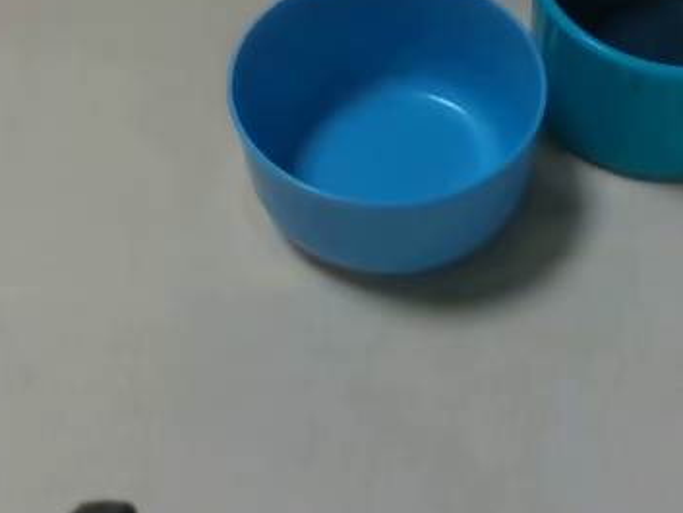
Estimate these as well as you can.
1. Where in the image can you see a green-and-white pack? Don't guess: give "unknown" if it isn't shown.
unknown
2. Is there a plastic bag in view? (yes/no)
no
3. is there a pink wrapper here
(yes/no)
no
